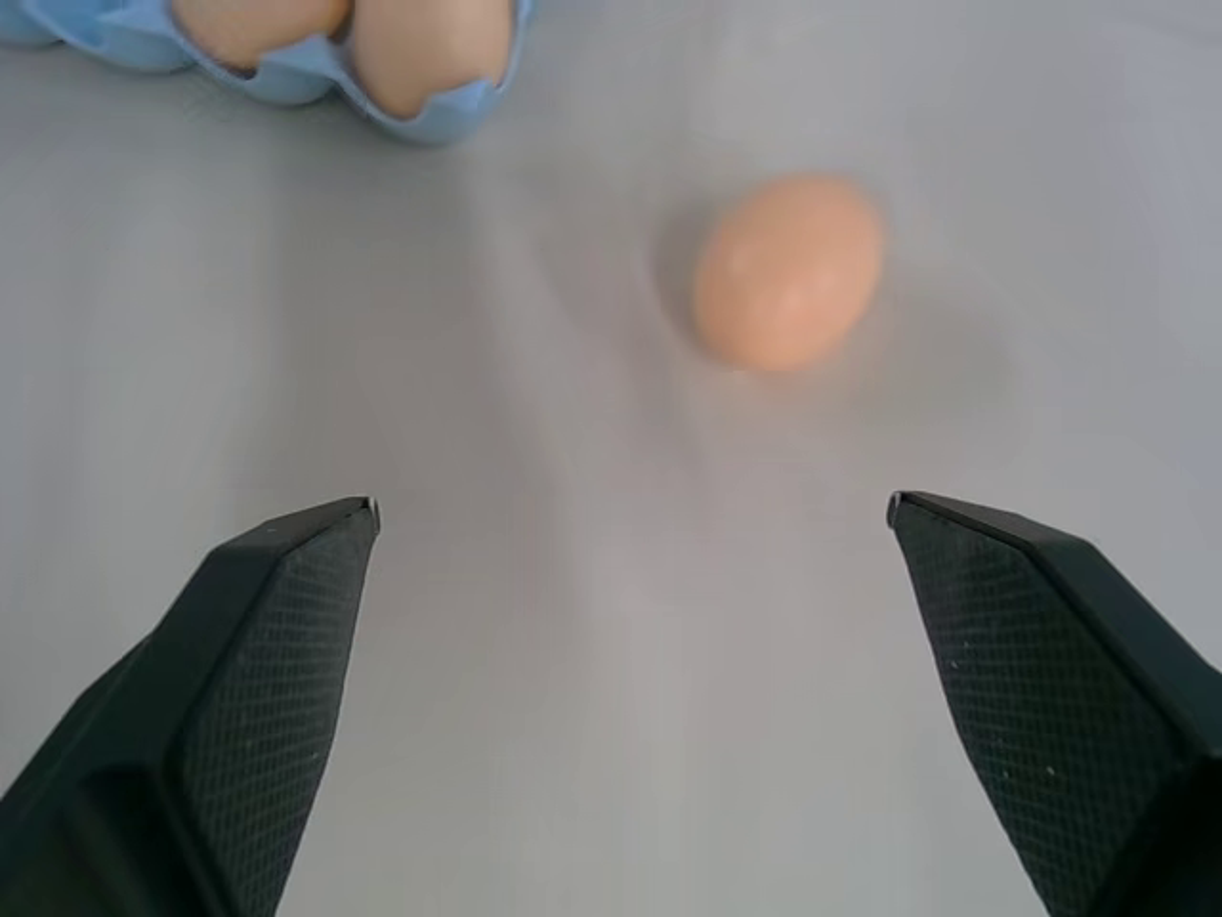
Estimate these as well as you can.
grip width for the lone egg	48 millimetres
